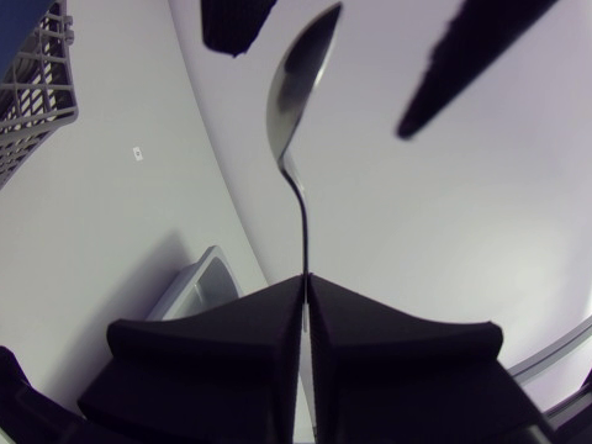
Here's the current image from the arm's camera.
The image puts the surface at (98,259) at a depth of 22cm.
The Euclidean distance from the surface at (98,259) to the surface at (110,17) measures 34cm.
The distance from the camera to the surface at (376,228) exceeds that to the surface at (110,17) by 37cm.
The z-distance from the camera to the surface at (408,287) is 68cm.
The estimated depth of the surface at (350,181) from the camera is 59cm.
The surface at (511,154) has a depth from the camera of 52cm.
